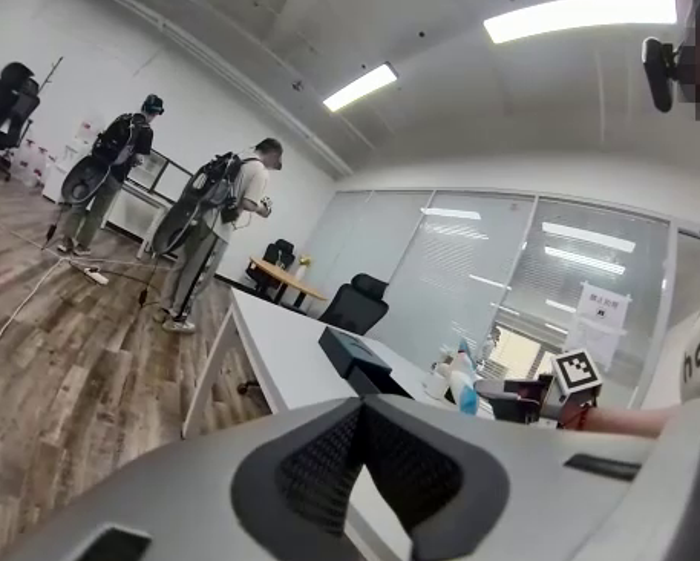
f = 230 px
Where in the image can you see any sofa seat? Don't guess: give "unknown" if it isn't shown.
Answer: unknown
